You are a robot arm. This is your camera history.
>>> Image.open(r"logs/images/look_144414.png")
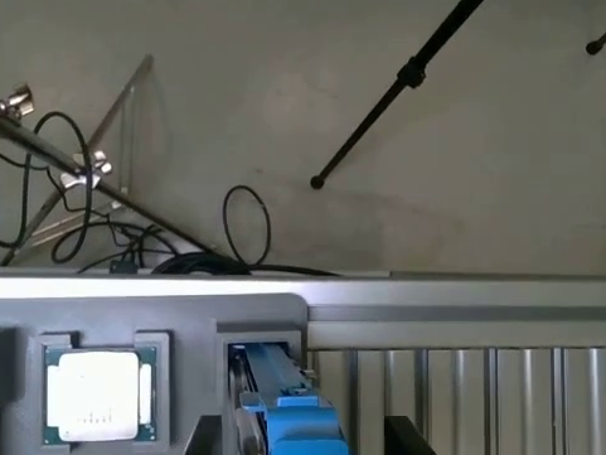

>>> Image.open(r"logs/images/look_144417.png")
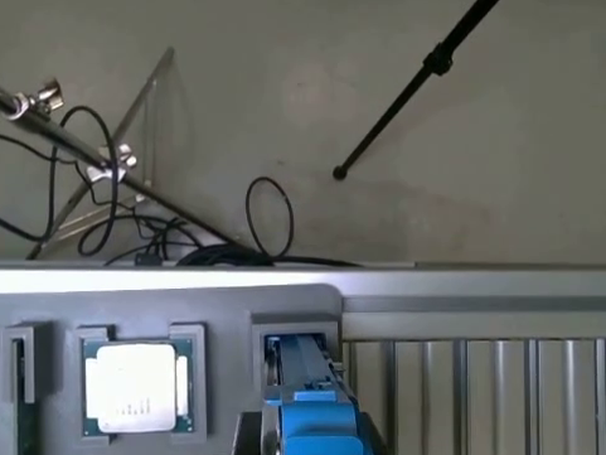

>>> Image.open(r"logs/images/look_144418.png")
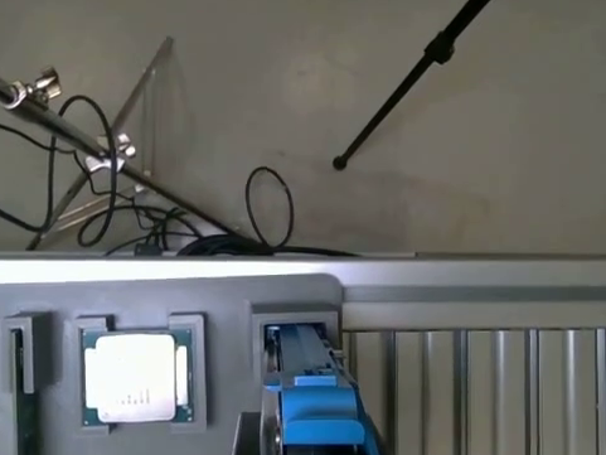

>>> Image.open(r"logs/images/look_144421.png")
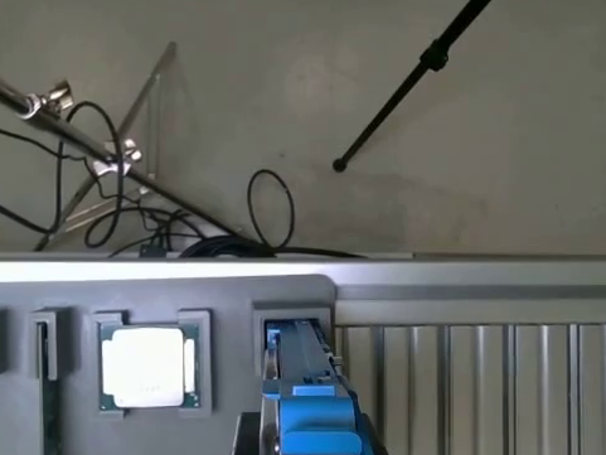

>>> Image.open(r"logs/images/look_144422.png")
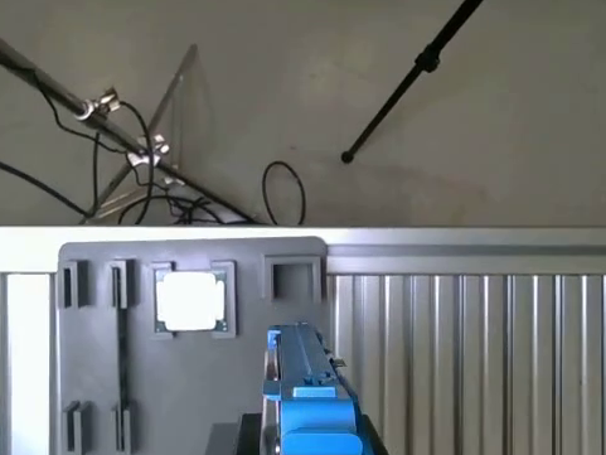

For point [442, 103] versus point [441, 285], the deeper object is point [442, 103].
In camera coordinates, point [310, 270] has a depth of 37.6 centimeters.
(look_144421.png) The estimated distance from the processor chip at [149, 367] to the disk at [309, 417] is 17.7 centimeters.
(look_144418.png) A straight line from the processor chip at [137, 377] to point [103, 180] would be 59.9 centimeters long.
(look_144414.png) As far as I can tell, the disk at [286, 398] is 11.4 centimeters from the camera.
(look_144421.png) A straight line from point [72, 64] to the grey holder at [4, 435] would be 103.5 centimeters long.
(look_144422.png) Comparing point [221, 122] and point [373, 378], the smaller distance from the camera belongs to point [373, 378].
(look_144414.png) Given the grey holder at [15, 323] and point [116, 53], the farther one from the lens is point [116, 53].
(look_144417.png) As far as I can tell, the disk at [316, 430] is 10.5 centimeters from the camera.
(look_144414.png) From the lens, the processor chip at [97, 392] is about 22.9 centimeters away.
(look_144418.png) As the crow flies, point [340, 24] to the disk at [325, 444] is 117.7 centimeters.
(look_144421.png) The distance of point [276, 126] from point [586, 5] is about 82.0 centimeters.
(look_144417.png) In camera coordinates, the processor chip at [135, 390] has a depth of 23.2 centimeters.
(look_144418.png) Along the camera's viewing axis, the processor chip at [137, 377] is 23.2 centimeters out.
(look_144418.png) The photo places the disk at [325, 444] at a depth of 9.9 centimeters.
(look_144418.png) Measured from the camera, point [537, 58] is 121.4 centimeters away.
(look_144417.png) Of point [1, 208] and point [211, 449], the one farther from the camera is point [1, 208].
